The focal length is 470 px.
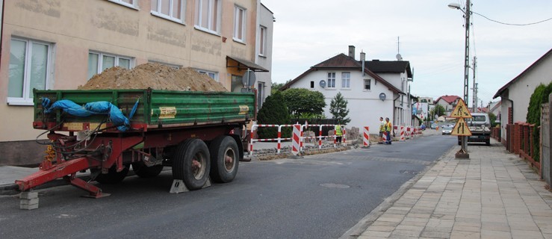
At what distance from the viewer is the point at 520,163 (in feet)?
52.0

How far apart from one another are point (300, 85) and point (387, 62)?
1161 cm

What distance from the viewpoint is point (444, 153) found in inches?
870

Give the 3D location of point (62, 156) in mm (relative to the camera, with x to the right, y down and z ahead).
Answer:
(-3548, 614, 7723)

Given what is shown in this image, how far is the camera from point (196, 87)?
9.62 m

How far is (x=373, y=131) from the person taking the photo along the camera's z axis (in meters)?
48.9

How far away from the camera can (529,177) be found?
39.4 feet

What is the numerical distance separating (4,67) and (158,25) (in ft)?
19.3

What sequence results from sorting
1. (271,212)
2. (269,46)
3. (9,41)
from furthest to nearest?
1. (269,46)
2. (9,41)
3. (271,212)

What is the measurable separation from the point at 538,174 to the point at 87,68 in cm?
1260

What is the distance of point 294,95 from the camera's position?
40688 mm

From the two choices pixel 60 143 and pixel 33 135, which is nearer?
pixel 60 143

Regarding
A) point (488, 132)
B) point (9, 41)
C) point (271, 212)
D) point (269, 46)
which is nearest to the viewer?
point (271, 212)

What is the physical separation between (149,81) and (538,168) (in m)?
10.6

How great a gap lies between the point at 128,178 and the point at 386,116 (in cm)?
4094

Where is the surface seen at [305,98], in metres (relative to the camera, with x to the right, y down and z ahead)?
(2.57, -1.77, 40.06)

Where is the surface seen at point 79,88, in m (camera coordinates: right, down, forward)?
(-3.67, -0.58, 8.70)

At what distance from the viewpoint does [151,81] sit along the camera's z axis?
27.8 feet

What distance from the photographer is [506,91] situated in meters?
29.5

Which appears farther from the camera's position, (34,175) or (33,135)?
(33,135)

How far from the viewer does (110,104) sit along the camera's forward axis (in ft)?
24.3

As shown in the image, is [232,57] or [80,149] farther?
[232,57]

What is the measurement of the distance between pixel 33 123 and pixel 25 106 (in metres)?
3.87
